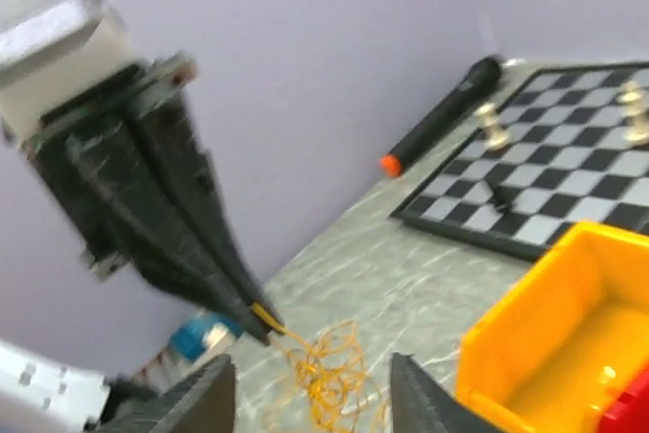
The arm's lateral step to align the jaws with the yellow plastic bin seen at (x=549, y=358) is 183 millimetres right.
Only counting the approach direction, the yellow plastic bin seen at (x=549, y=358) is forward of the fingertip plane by 174 millimetres.
